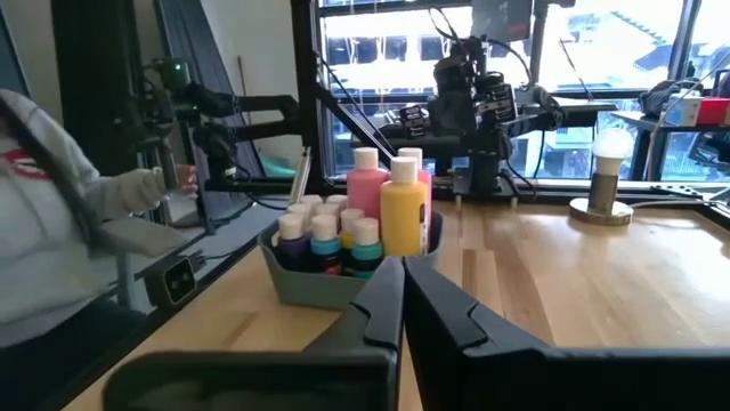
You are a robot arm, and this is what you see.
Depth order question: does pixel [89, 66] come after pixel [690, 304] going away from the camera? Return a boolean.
True
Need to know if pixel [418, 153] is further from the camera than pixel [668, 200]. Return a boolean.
False
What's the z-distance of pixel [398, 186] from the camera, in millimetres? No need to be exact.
369 mm
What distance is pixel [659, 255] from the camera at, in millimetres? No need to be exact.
479 mm
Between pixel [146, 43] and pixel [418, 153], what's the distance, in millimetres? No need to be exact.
2353 mm
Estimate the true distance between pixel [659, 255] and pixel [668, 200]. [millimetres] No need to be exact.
247 mm
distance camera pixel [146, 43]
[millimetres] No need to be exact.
2120 mm
